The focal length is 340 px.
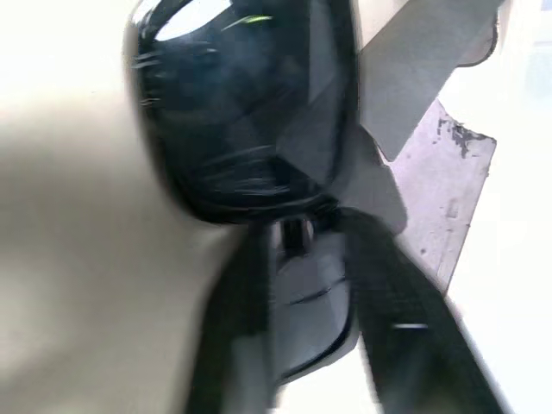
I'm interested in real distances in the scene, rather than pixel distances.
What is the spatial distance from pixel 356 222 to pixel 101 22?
0.073 metres

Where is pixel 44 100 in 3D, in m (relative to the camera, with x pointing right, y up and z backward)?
(-0.044, 0.021, -0.065)

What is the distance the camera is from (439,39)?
12.0 centimetres

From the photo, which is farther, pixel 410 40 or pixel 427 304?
pixel 410 40

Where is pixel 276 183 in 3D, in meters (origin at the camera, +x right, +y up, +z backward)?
(0.002, 0.007, -0.096)

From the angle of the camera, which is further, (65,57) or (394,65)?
(394,65)

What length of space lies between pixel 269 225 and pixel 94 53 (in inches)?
2.16

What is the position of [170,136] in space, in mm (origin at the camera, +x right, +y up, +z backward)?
(-24, 17, -81)

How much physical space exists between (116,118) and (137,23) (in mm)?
21

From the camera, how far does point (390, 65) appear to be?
105 millimetres

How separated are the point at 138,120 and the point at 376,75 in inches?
2.75

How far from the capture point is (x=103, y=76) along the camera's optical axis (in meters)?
0.071

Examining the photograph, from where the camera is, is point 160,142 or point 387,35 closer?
point 160,142

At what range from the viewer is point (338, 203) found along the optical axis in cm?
10.1

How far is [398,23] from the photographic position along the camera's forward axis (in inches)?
4.84

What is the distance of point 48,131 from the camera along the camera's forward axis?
2.61 inches

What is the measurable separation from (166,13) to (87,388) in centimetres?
9.0

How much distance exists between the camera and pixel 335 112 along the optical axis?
0.101m

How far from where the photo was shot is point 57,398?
7.6cm

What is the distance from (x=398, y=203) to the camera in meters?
0.121
